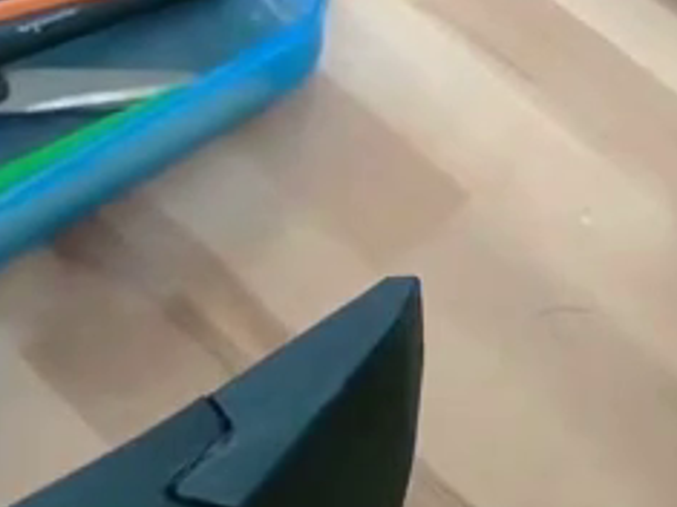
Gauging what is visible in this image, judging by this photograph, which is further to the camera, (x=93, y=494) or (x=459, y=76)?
(x=459, y=76)

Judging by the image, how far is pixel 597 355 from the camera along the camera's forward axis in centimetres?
29.1

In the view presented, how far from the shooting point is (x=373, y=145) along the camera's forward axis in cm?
32.8

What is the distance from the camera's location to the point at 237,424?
0.074 metres

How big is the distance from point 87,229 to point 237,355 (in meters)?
0.064

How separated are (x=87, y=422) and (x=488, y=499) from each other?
0.115 metres

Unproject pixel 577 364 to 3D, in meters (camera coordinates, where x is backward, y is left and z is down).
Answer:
(-0.291, -0.075, 0.035)

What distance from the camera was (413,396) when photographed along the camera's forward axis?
99mm

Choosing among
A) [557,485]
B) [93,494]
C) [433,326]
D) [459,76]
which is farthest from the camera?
[459,76]

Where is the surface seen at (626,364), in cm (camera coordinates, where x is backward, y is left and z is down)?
(-29.0, -9.1, 3.6)

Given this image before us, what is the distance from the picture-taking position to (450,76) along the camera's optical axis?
33.9cm

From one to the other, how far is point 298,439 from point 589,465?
0.226 m

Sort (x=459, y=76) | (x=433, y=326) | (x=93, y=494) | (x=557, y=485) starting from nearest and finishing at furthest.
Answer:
(x=93, y=494)
(x=557, y=485)
(x=433, y=326)
(x=459, y=76)

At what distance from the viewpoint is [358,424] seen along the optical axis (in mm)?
80

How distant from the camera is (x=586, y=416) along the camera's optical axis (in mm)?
283

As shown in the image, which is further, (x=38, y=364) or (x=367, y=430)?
(x=38, y=364)

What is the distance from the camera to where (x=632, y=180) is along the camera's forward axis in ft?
1.042

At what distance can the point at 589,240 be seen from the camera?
1.013ft

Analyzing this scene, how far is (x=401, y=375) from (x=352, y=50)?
26.8cm

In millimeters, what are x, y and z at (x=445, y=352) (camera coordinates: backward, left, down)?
(-295, -34, 31)

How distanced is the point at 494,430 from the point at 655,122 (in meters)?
0.129

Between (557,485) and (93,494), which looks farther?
(557,485)

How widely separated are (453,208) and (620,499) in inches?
4.22
